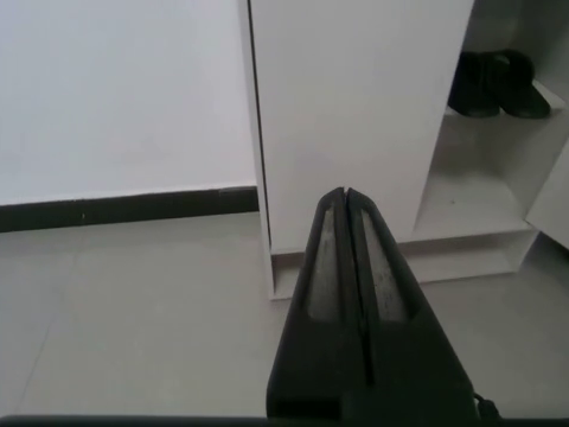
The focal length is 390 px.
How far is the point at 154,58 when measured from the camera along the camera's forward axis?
63.8 cm

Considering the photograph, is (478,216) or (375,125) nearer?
(375,125)

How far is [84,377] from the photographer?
617 mm

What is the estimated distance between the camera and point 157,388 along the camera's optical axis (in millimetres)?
600

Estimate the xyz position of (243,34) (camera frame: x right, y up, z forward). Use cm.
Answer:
(-3.8, 16.6, 36.7)

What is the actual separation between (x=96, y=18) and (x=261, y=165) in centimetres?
36.0

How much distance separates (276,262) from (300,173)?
9.41 inches

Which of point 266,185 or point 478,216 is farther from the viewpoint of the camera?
point 478,216

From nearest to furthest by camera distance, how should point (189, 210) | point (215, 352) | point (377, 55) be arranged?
point (377, 55) → point (215, 352) → point (189, 210)

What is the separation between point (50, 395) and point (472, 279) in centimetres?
73.3

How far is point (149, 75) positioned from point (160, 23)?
0.086m

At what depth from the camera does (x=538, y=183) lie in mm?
625

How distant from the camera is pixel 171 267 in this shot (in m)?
0.757

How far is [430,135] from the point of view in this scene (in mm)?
487

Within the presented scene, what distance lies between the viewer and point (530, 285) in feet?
2.323

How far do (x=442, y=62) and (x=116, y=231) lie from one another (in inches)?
27.04

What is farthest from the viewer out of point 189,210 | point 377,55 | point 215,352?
point 189,210

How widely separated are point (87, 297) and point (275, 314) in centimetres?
34.0

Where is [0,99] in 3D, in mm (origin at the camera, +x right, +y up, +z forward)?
(-453, 183, 659)

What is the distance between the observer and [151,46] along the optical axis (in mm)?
626

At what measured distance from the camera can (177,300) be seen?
707 mm

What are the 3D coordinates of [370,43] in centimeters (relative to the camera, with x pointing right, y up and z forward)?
(8.8, 17.4, 39.5)
